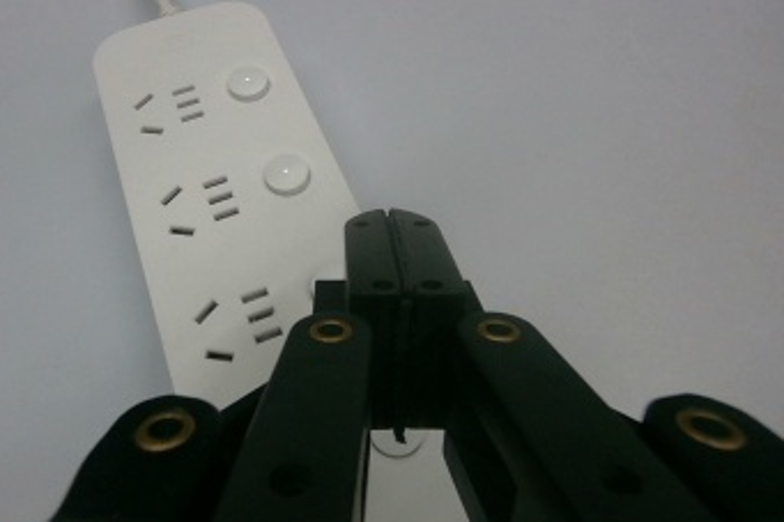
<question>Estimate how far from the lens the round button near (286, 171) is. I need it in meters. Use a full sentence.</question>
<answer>The scene depth at the round button near (286, 171) is 0.161 m.</answer>
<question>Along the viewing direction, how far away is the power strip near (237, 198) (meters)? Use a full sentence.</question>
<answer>The z-distance from the camera to the power strip near (237, 198) is 0.158 m.</answer>
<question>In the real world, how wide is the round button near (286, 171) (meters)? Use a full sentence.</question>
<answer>The width across the round button near (286, 171) works out to 0.015 m.</answer>
